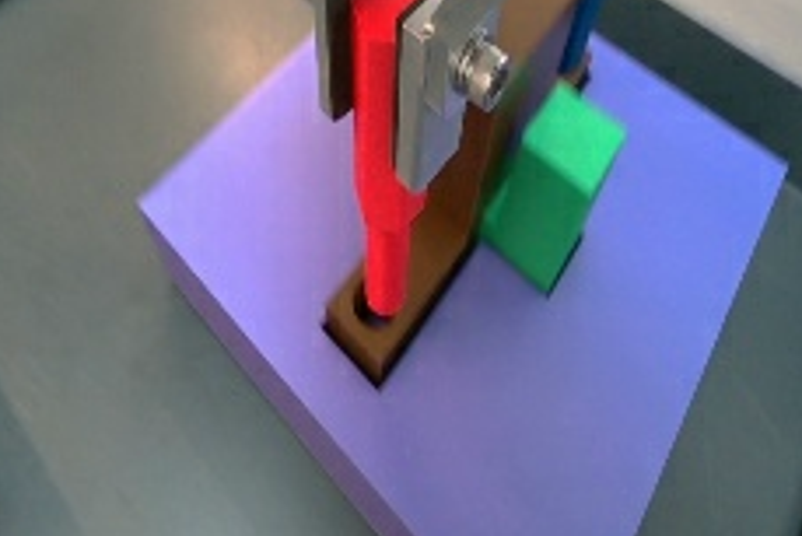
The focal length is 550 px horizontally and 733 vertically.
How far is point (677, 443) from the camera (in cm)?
26.8
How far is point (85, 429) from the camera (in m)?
0.268
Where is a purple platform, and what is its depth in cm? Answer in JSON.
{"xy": [516, 457], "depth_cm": 21.2}
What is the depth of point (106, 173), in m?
0.334
